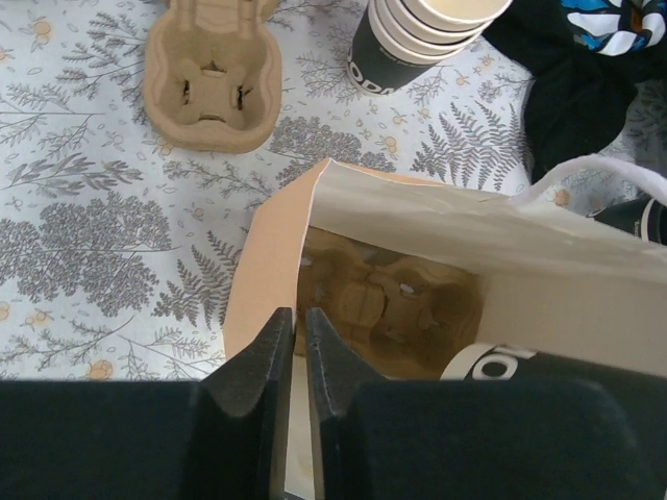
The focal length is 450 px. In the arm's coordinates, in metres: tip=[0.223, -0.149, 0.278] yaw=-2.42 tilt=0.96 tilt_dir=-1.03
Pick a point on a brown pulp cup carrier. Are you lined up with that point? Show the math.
Brown pulp cup carrier: pixel (212, 83)
Where the gripper would land, going straight down: (232, 292)
Offset right in the picture ≈ -0.021 m
Offset up in the picture ≈ 0.180 m
Picture right, in the arm's axes = (cos(yaw), sin(yaw)) = (cos(-2.42), sin(-2.42)) = (-0.751, -0.661)
Picture up, in the arm's axes = (-sin(yaw), cos(yaw)) = (0.661, -0.751)
Move = offset right × picture right + offset up × picture up = -0.021 × (-0.751, -0.661) + 0.180 × (0.661, -0.751) = (0.135, -0.121) m
Goal = tip + move = (0.223, -0.149) + (0.135, -0.121) = (0.358, -0.270) m
Length of the move = √(0.135² + (-0.121)²) = 0.181 m
Lined up (within 0.02 m)? 0.181 ≥ 0.02, so no
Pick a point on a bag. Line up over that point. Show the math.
Bag: pixel (601, 297)
Where the gripper would land, going straight down: (232, 292)
Offset right in the picture ≈ 0.198 m
Offset up in the picture ≈ 0.000 m
Picture right, in the arm's axes = (cos(yaw), sin(yaw)) = (cos(-2.42), sin(-2.42)) = (-0.751, -0.661)
Picture up, in the arm's axes = (-sin(yaw), cos(yaw)) = (0.661, -0.751)
Move = offset right × picture right + offset up × picture up = 0.198 × (-0.751, -0.661) + 0.000 × (0.661, -0.751) = (-0.149, -0.131) m
Goal = tip + move = (0.223, -0.149) + (-0.149, -0.131) = (0.074, -0.280) m
Length of the move = √((-0.149)² + (-0.131)²) = 0.198 m
Lined up already (within 0.02 m)? 0.198 ≥ 0.02, so no
